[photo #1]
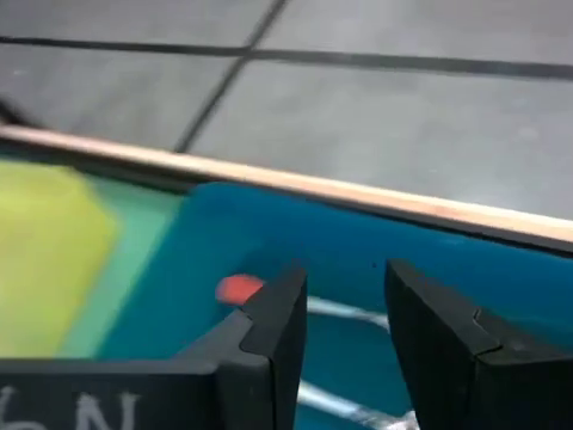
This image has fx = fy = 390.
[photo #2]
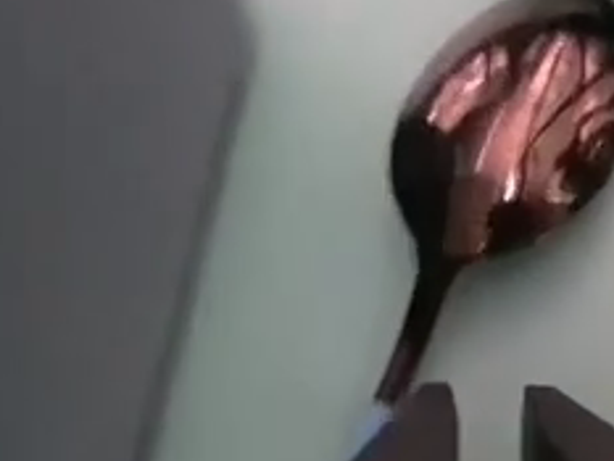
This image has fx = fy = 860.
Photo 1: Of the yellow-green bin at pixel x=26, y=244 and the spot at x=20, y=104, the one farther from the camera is the spot at x=20, y=104.
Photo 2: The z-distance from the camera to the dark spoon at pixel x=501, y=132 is 124 millimeters.
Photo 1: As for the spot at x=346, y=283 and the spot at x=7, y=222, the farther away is the spot at x=7, y=222.
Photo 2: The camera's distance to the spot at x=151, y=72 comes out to 106 millimeters.
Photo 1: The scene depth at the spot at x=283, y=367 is 63 millimeters.
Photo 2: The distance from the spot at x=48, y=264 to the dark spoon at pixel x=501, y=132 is 66 millimeters.
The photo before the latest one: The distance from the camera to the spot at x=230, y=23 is 2021 millimeters.
